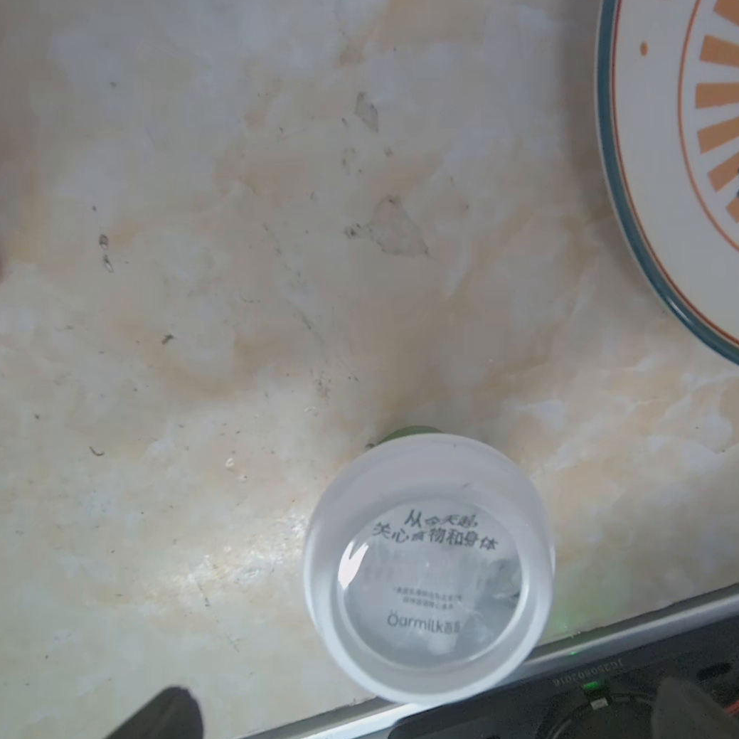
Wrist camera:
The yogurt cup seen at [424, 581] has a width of 7 centimeters.
